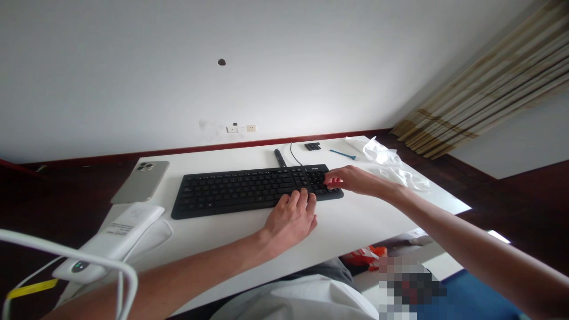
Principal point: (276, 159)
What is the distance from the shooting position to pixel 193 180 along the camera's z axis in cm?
36.7

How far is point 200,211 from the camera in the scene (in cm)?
31.5

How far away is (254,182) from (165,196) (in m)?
0.23

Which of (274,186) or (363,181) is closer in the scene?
(363,181)

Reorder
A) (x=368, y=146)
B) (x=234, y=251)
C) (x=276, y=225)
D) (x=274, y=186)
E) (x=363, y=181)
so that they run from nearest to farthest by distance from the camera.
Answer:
(x=234, y=251) → (x=276, y=225) → (x=363, y=181) → (x=274, y=186) → (x=368, y=146)

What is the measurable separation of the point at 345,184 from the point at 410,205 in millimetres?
115

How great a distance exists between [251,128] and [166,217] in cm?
116.8

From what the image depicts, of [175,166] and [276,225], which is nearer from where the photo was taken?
[276,225]

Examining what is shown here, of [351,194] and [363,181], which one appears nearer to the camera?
[363,181]

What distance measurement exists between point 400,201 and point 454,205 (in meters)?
0.33

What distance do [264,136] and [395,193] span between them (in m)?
1.30

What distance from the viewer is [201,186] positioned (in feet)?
1.16

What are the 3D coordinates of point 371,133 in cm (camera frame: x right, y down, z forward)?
(145.8, -53.5, 211.8)

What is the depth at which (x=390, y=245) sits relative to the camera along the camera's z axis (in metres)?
0.91

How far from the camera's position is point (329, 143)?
57.3cm

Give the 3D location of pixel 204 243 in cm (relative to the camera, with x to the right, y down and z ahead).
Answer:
(-14.6, 22.5, 27.7)

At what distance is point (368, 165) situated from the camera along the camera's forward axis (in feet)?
1.61

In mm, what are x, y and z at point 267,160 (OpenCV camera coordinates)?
(-33, 4, 479)

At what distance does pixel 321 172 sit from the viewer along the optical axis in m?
0.43

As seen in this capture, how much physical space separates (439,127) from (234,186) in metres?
2.29

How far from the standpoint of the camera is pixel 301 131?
1520 millimetres

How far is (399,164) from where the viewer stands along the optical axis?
20.30 inches

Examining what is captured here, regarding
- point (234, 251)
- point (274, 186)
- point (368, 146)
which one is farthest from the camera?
point (368, 146)
